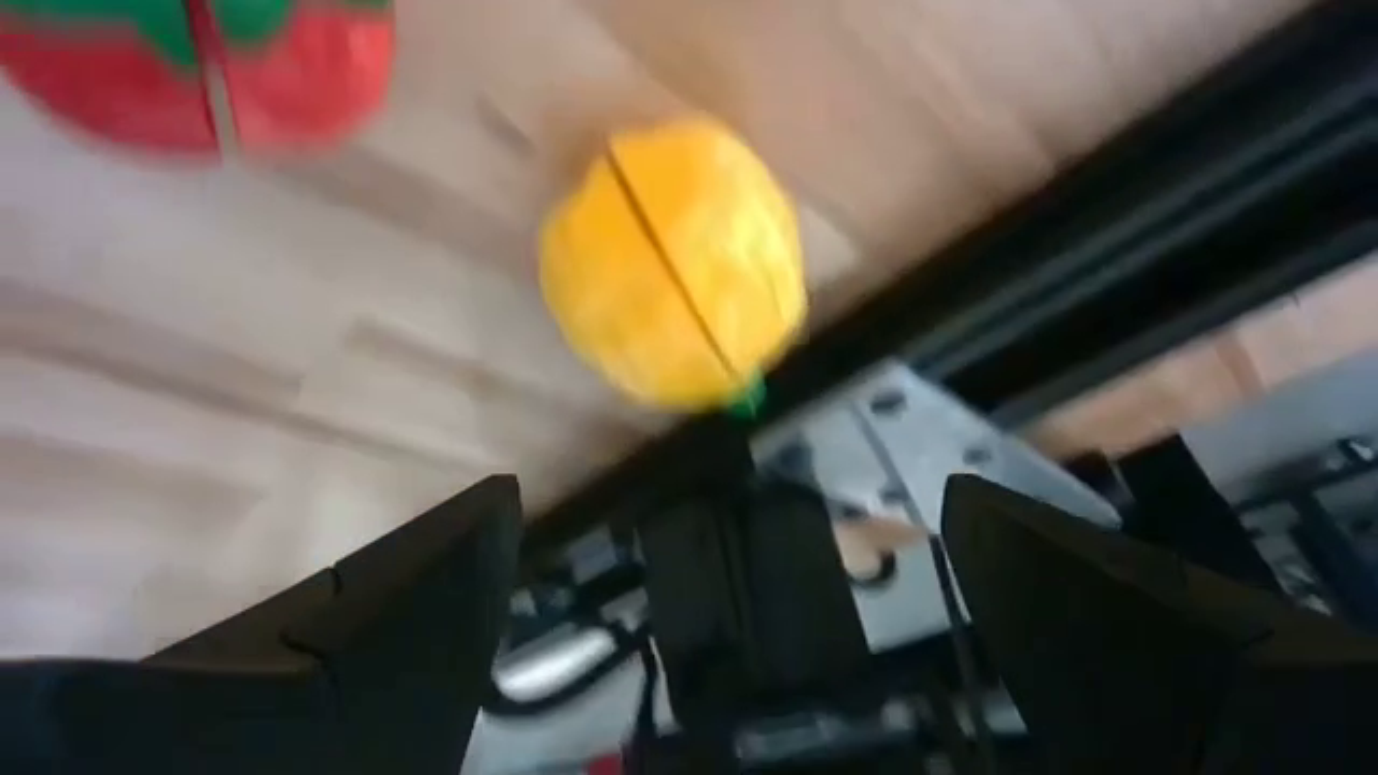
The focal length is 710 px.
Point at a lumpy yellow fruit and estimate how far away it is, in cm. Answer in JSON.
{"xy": [672, 268], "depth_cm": 10.9}
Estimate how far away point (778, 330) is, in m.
0.125
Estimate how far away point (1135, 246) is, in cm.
15.2
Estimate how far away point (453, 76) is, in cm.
11.9
